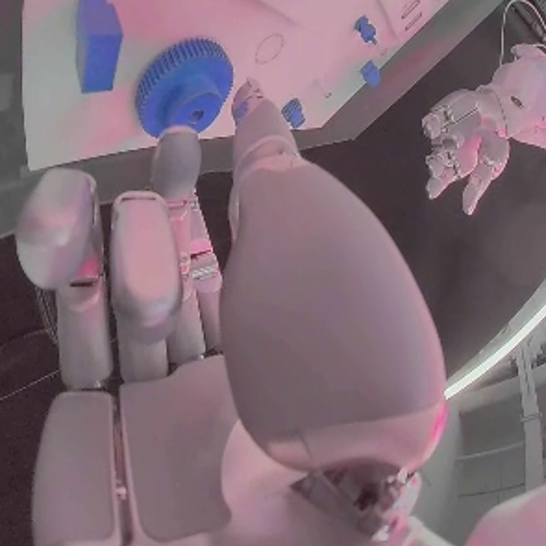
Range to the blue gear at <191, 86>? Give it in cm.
11.1

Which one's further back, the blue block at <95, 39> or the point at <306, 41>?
point at <306, 41>

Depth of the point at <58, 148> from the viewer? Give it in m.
0.108

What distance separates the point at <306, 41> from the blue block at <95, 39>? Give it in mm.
166

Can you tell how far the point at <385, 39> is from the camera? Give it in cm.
22.6

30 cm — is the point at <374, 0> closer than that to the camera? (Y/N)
Y

